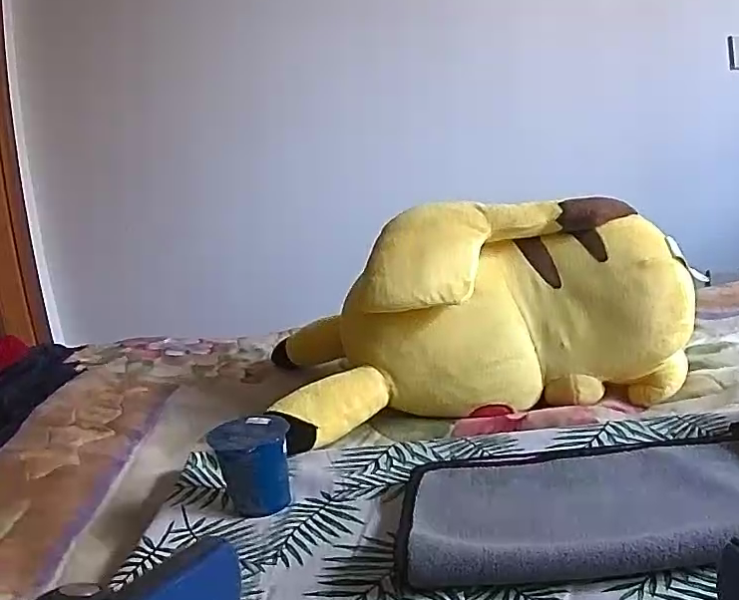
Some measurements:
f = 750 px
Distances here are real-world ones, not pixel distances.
| Distance (pixel x=271, y=451, pixel x=220, y=496) | 8 centimeters |
| pixel x=662, y=163 depth from viewpoint | 165 centimeters |
| pixel x=724, y=160 observed depth | 162 centimeters |
| greater camera distance (pixel x=271, y=451, pixel x=453, y=172) | pixel x=453, y=172 |
| camera depth of pixel x=554, y=173 | 169 centimeters |
